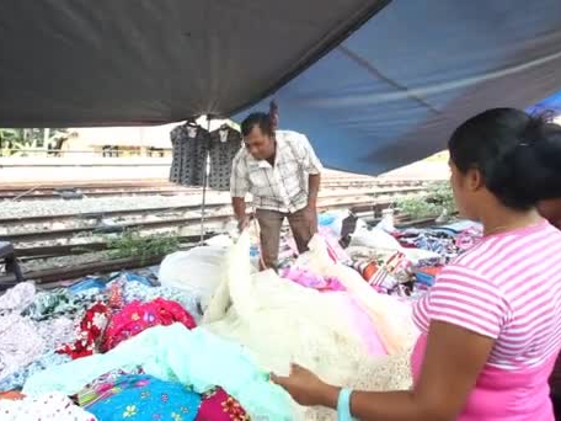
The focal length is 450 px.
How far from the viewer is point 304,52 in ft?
9.32

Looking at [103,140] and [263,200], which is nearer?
[263,200]

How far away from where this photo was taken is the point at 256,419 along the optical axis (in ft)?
5.04

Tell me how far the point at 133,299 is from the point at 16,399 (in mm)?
1403

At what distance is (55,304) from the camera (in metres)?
2.94

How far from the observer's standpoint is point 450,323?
80 cm

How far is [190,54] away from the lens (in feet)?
8.53

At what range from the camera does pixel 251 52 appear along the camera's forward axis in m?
2.71

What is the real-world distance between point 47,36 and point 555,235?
2.26m

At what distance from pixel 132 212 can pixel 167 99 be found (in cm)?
510

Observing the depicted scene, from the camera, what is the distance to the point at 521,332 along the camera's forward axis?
0.85m

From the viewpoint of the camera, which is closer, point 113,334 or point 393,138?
point 113,334

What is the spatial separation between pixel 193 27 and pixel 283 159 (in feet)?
5.74

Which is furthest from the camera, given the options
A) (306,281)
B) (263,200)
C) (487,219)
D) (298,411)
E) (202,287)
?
(263,200)

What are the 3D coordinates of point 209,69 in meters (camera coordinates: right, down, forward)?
(-0.45, -0.90, 2.87)

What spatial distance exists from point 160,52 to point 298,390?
6.80 ft

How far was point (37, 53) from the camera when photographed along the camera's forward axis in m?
2.30

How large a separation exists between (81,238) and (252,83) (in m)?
4.55

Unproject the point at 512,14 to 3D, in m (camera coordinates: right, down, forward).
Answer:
(1.43, -1.21, 2.82)

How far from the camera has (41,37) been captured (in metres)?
2.15

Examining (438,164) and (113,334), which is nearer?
(113,334)

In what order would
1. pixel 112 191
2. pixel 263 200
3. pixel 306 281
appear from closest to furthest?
pixel 306 281 < pixel 263 200 < pixel 112 191

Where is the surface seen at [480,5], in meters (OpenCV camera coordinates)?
(1.18, -1.21, 2.70)
